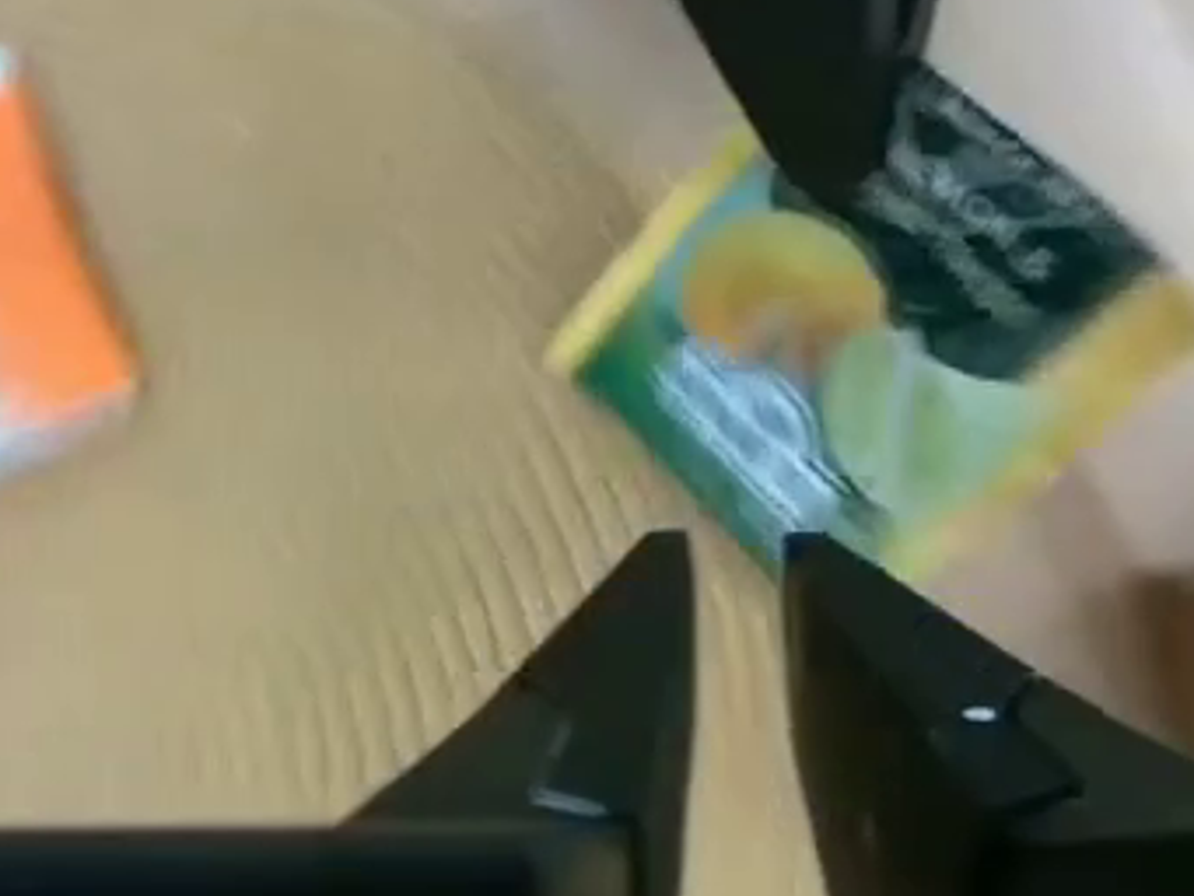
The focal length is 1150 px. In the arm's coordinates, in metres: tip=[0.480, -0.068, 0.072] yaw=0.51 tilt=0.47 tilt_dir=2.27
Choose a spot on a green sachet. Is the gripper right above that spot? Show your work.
Green sachet: at (859, 358)
Spot straight below the gripper: (757, 563)
Gap right in the image ≈ 0.014 m
Gap up in the image ≈ 0.029 m
Image right, in the arm's axes = (cos(yaw), sin(yaw)) = (cos(0.51), sin(0.51)) = (0.873, 0.488)
Image up, in the arm's axes = (-sin(yaw), cos(yaw)) = (-0.488, 0.873)
Move = gap right · image right + gap up · image up = 0.014 · (0.873, 0.488) + 0.029 · (-0.488, 0.873) = (-0.002, 0.032) m
New position = tip + move = (0.480, -0.068) + (-0.002, 0.032) = (0.478, -0.036) m
Length of the move = √((-0.002)² + 0.032²) = 0.032 m
Lined up (within 0.02 m)? 0.032 ≥ 0.02, so no
